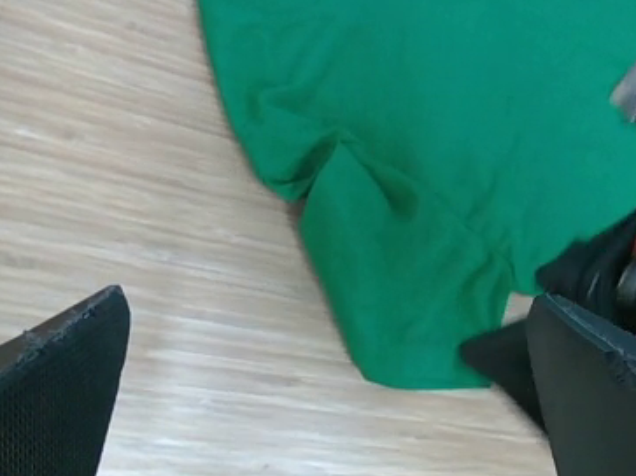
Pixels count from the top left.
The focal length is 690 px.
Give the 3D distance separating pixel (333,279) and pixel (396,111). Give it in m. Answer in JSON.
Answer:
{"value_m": 0.118}
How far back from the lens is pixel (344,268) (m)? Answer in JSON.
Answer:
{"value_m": 0.402}
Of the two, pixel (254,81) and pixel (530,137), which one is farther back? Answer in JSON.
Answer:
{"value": "pixel (530,137)"}
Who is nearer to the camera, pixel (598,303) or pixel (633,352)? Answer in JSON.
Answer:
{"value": "pixel (633,352)"}
